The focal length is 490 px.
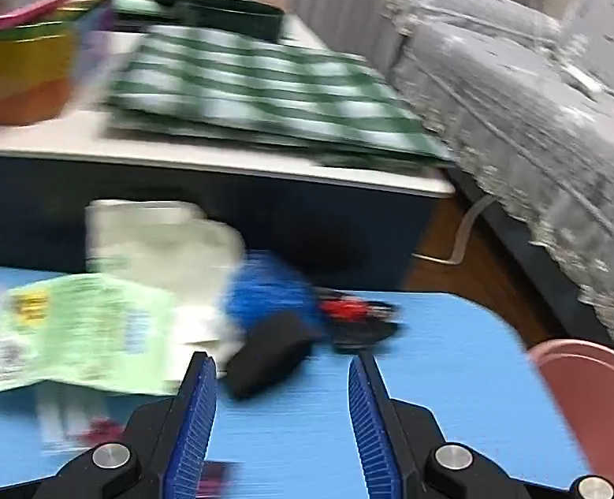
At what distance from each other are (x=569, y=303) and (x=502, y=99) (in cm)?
51.7

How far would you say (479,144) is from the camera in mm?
1161

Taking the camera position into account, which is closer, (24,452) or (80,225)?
(24,452)

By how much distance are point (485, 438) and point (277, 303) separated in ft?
0.558

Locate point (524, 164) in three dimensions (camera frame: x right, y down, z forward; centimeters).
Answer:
(48.2, -18.6, 98.6)

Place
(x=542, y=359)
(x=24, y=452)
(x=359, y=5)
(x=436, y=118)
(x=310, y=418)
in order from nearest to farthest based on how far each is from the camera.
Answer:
(x=24, y=452) < (x=310, y=418) < (x=542, y=359) < (x=436, y=118) < (x=359, y=5)

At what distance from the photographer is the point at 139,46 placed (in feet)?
1.379

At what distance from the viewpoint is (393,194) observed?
35.0 cm

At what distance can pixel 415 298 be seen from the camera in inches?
16.01

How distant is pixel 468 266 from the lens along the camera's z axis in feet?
3.486

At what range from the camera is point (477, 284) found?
101.3 centimetres

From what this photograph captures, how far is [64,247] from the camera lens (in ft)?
1.057

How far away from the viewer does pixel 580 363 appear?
1.526 feet

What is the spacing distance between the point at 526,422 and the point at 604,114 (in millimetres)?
955

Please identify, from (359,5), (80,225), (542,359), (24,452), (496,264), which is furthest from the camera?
(359,5)

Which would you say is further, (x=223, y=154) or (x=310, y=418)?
(x=223, y=154)

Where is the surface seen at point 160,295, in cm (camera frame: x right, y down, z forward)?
(-9.8, 3.1, 31.6)

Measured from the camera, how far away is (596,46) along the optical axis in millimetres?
1480

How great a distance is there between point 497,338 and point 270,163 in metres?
0.241

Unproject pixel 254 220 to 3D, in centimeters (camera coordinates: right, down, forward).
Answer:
(-3.7, -2.1, 34.0)

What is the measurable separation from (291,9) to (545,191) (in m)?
1.522

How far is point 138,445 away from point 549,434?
1.076ft

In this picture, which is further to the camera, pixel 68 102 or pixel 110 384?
pixel 68 102
